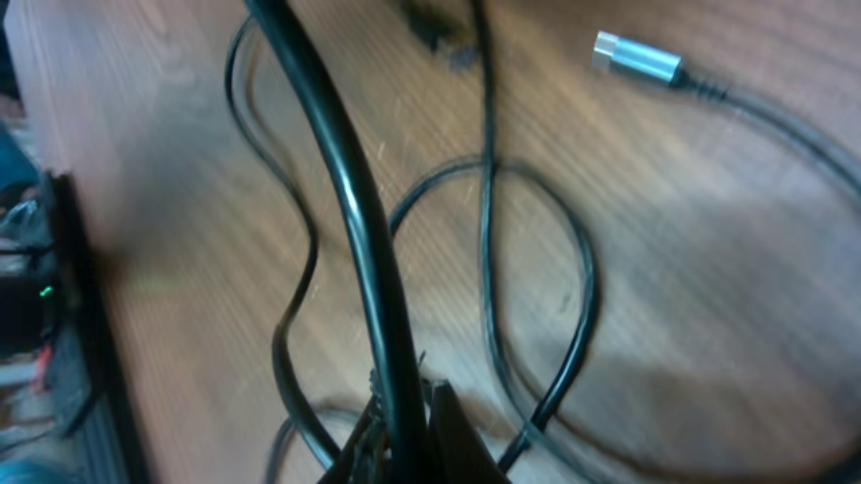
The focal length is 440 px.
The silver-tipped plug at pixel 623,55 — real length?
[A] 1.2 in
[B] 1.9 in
A
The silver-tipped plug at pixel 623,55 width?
0.4 in
